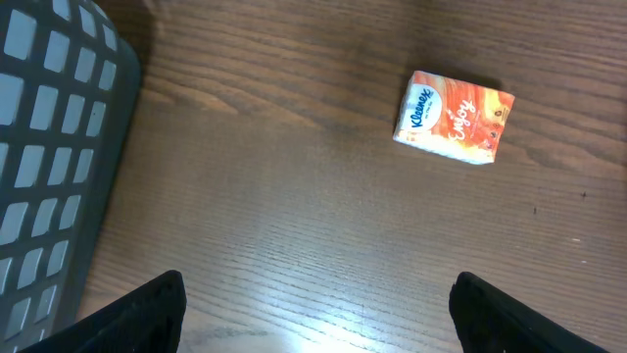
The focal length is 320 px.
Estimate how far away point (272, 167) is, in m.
0.277
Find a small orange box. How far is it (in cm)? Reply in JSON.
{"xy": [454, 111], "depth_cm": 23.0}
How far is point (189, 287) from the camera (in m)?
0.286
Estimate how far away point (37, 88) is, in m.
0.181
